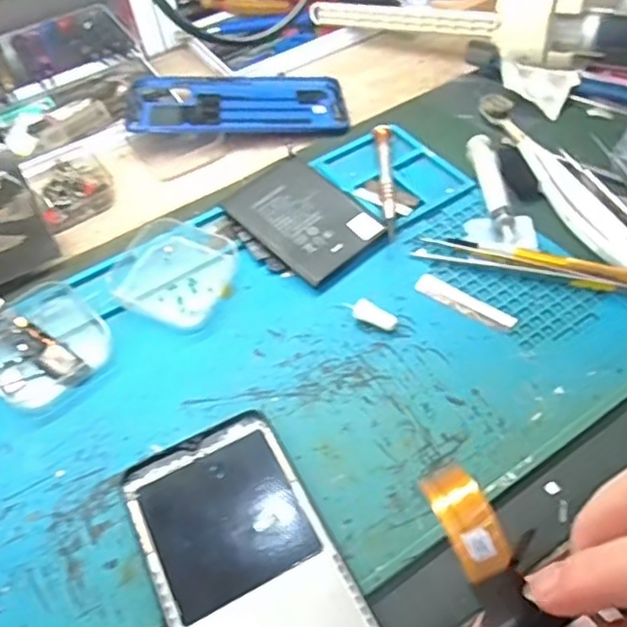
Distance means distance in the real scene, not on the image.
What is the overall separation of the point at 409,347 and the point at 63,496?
0.611 feet

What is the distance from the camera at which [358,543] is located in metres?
0.273

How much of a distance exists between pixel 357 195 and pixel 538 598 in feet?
0.910

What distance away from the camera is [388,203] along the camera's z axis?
38.7 centimetres

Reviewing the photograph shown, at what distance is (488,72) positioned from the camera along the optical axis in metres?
0.484

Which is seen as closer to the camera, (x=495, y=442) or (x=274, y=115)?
(x=495, y=442)

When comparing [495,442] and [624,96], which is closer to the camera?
[495,442]

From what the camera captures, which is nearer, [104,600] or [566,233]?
[104,600]

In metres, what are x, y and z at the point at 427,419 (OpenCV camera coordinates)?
(0.056, 0.052, 0.307)

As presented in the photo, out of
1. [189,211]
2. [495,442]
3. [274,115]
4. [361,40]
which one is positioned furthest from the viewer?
[361,40]

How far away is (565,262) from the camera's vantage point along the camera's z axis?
1.147 ft

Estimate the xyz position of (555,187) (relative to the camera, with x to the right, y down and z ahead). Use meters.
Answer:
(0.153, -0.079, 0.395)

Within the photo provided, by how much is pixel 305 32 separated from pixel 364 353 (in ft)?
1.108

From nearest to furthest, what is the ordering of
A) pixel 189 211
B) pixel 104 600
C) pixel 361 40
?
pixel 104 600 < pixel 189 211 < pixel 361 40

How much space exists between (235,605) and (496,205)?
0.878ft

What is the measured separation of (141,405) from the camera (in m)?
0.326

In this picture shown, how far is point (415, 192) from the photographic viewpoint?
0.407m

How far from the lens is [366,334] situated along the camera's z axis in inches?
13.47

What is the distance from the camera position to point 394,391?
319 millimetres

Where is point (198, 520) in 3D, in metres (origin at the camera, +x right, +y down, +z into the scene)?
(-0.051, 0.092, 0.278)

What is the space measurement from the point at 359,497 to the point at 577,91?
0.340 m

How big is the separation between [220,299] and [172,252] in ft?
0.152

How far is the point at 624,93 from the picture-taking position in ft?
1.445
